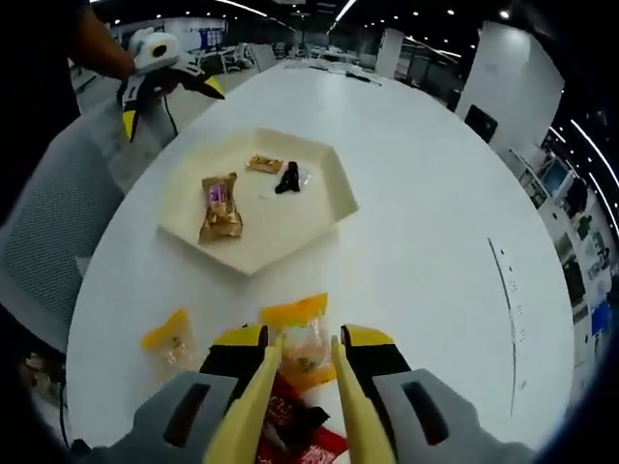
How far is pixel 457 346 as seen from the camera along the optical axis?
0.144 meters

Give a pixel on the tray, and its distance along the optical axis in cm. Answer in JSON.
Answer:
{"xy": [333, 208], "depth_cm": 21.4}

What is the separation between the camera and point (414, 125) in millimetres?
474

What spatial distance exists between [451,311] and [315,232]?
171 millimetres

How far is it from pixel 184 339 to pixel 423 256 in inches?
9.70

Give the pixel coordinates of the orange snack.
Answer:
[300, 346]

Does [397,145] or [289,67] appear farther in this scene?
[289,67]

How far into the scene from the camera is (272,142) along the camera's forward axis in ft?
0.874

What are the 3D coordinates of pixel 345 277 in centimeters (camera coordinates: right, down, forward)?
(3.6, 3.7, 18.1)

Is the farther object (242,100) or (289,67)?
(289,67)

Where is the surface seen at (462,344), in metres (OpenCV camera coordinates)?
(0.166, 0.114, 0.146)

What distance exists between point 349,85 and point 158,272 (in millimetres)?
894

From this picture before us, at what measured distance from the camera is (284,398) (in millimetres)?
102

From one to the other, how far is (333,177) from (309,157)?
57mm

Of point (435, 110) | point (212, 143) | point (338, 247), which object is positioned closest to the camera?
point (338, 247)

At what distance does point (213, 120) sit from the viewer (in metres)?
0.349

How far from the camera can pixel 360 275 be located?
18.4 cm

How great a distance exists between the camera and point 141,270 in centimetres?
15.7

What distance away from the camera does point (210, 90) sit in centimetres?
26.4
